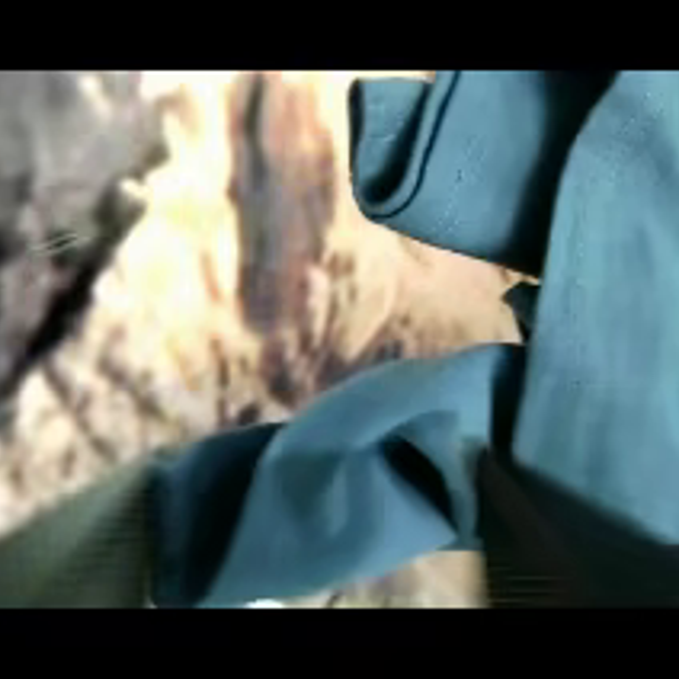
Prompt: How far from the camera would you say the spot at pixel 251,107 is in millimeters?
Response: 201 mm

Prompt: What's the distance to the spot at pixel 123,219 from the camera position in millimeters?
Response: 189 mm

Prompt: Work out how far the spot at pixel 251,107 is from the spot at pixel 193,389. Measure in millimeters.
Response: 79 mm

